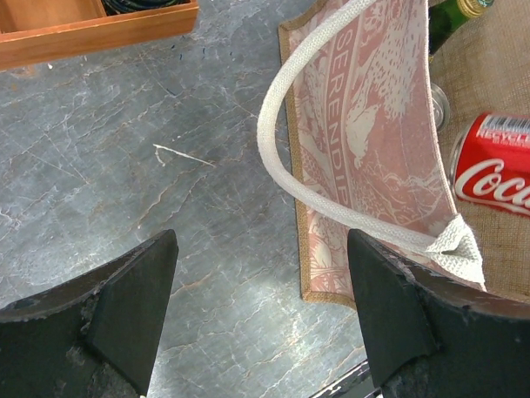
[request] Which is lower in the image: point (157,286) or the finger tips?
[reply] Point (157,286) is lower in the image.
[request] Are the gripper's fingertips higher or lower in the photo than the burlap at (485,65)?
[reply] In the photo, the gripper's fingertips appear lower than the burlap at (485,65).
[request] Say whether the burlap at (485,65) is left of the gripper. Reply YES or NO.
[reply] NO.
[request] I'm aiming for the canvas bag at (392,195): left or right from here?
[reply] Looks like right.
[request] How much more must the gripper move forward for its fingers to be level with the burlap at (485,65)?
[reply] It's 0.218 m.
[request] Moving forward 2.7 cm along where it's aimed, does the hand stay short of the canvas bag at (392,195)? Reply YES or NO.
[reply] YES.
